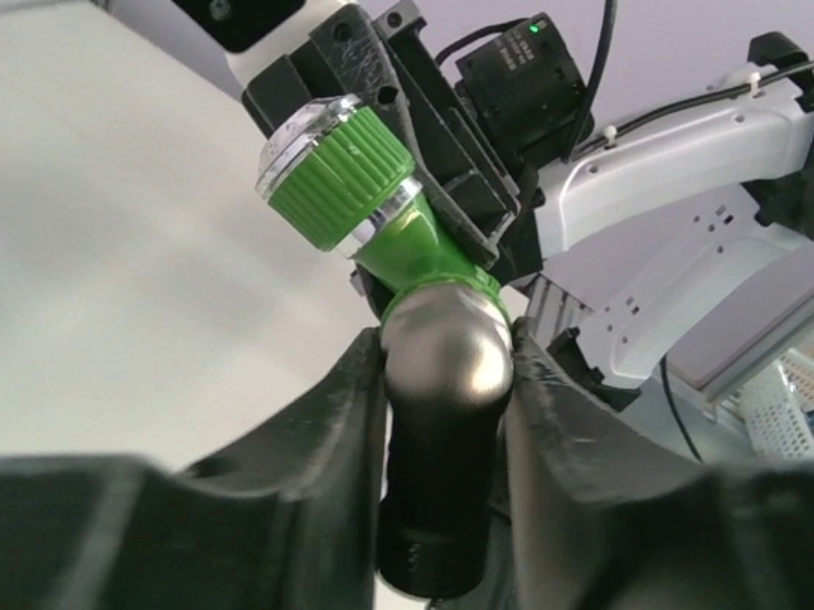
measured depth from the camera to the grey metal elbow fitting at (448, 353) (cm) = 12.0
